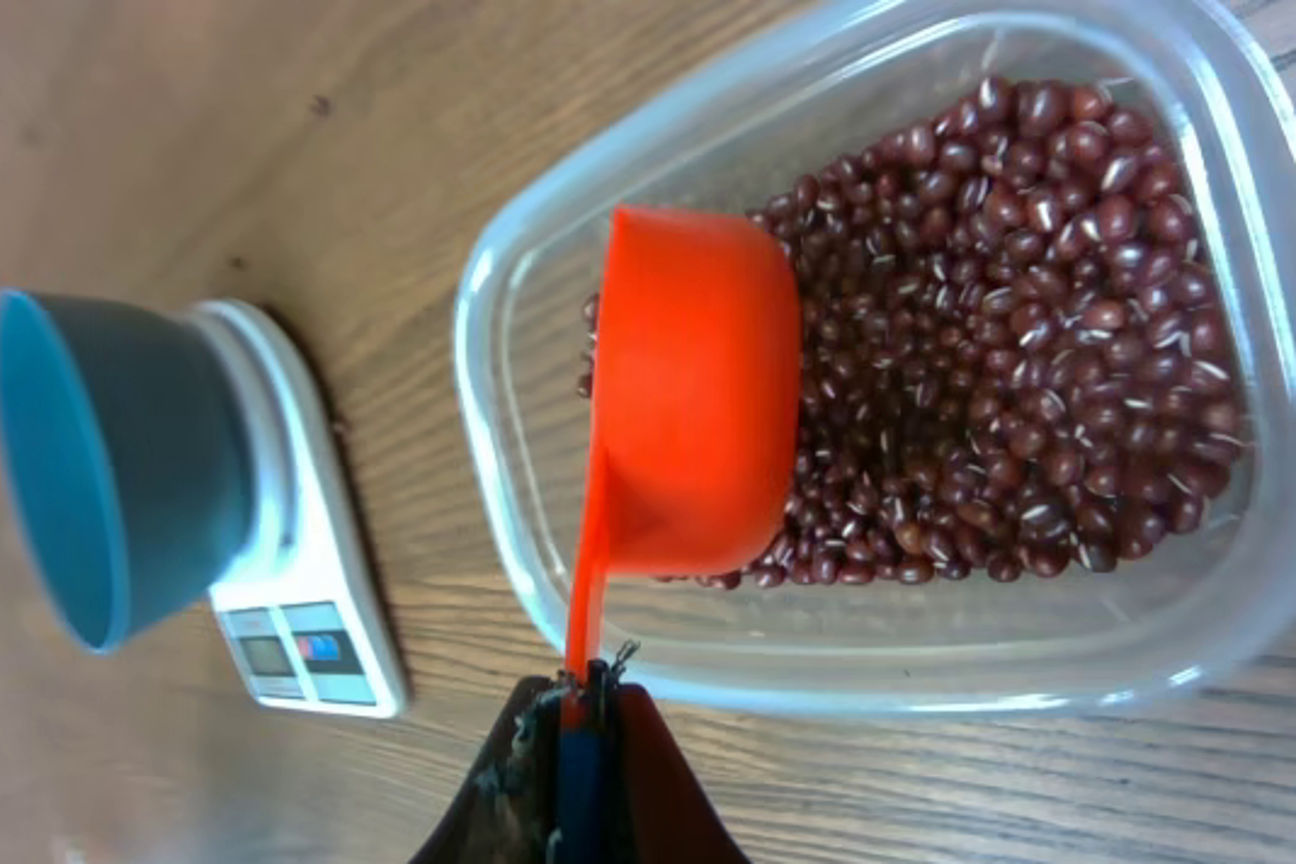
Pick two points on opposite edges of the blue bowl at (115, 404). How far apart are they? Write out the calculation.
Physical size ~ 13.7 cm
Opposite edges: (86, 298), (165, 614)
Size in pixels = sqrt((165 - 86)**2 + (614 - 298)**2) = 326 px
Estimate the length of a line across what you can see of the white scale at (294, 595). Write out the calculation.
Physical size ~ 21.6 cm
Opposite edges: (208, 301), (328, 711)
Size in pixels = sqrt((328 - 208)**2 + (711 - 301)**2) = 427 px
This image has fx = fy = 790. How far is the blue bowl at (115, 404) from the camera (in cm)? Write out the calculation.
Distance = focal length * physical size / size in pixels = 790 * 13.7 / 326 = 33.2 cm
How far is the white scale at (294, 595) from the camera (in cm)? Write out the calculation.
Distance = focal length * physical size / size in pixels = 790 * 21.6 / 427 = 40.0 cm
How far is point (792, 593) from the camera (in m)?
0.189
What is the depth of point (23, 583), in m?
0.889
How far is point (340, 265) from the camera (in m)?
0.354
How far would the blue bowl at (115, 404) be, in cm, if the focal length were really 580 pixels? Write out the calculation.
Distance = focal length * physical size / size in pixels = 580 * 13.7 / 326 = 24.4 cm
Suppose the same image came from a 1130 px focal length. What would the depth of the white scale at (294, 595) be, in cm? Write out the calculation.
Distance = focal length * physical size / size in pixels = 1130 * 21.6 / 427 = 57.2 cm
